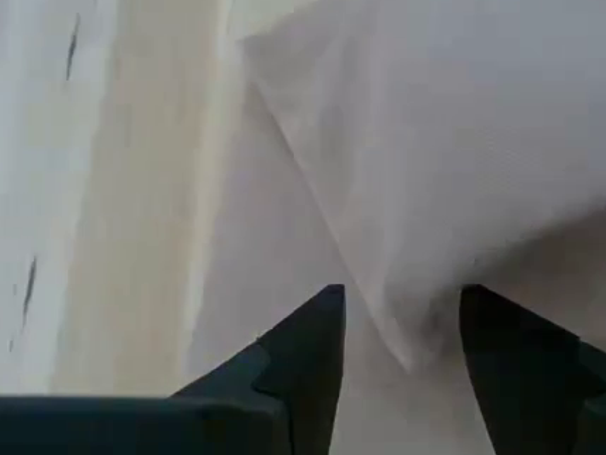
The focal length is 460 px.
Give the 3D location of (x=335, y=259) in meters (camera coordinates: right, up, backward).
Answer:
(0.010, -0.010, -0.142)

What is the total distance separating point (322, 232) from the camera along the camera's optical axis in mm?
145

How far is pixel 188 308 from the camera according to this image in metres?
0.150

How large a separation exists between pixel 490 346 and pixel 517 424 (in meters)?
0.015

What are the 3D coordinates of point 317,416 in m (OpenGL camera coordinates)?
(0.002, -0.029, -0.072)

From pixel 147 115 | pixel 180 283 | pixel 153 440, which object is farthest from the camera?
pixel 147 115

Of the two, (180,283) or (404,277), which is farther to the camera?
(180,283)

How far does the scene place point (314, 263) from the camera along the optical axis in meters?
0.143

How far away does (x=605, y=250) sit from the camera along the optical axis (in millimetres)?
118

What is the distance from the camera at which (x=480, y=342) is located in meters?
0.090

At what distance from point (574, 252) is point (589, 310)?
17 millimetres

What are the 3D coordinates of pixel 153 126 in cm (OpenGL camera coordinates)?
(-5.3, 3.6, -17.3)

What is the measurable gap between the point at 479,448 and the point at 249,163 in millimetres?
112

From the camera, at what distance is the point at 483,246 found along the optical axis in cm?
12.8

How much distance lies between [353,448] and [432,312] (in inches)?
1.71

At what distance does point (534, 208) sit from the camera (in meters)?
0.126

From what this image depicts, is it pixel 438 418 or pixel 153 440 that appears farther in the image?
pixel 438 418

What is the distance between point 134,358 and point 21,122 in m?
0.106

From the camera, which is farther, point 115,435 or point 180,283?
point 180,283

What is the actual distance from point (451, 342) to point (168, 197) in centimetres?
10.4

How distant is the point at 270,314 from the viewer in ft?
0.467

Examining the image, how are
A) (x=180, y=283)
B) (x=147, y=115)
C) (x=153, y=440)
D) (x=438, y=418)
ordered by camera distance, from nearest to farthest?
(x=153, y=440), (x=438, y=418), (x=180, y=283), (x=147, y=115)

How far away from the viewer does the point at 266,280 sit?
0.478 feet
